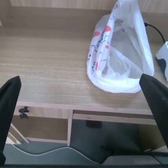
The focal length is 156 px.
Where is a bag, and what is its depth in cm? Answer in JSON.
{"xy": [119, 51], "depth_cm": 52.3}
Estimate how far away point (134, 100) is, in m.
0.44
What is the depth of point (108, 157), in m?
1.00
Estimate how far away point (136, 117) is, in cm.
50.5
